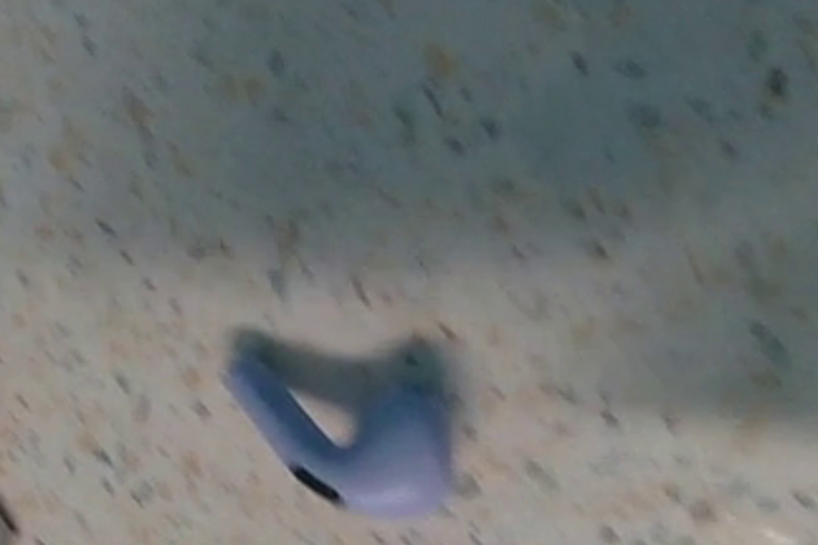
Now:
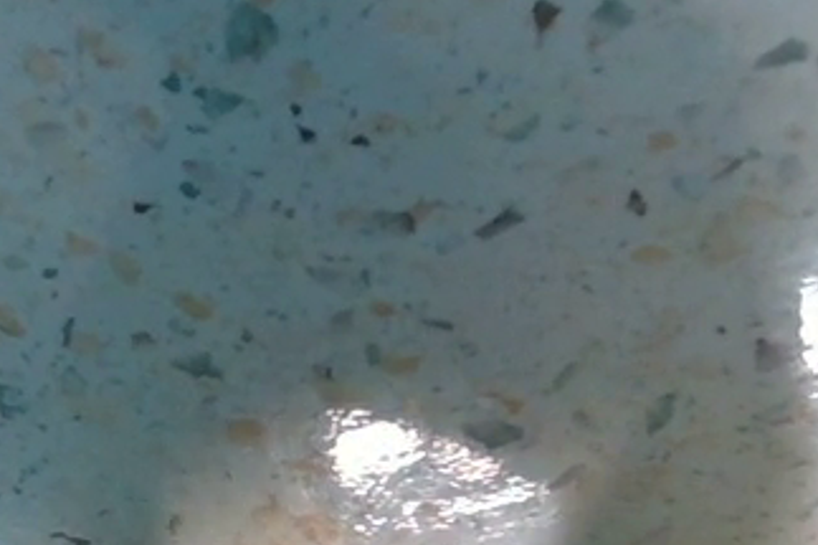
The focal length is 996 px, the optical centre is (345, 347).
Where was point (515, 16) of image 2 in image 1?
[595, 530]
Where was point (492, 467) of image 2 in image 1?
out of view
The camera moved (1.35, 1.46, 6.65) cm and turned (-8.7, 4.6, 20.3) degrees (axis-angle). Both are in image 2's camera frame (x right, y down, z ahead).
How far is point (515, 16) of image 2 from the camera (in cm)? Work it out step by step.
Match in image 1: (595, 530)
Lens distortion: small
With the camera's turn undone = (595, 530) rotated by (8.7, -4.6, -20.3) degrees = (531, 297)
Disparity in y = 297 - 16 = 281 px
Pixels from centre = 297 - 347 = -50 px
Depth = (focal length * move down - pixels from centre * move ahead) / disparity = (996 * 1.46 - (-50) * 6.65) / 281 = (1454.16 - (-332.5)) / 281 = 1786.66 / 281 = 6.4 cm
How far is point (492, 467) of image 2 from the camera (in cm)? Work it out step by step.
Match in image 1: out of view, so can't triangulate
Depth ~ 7.9 cm
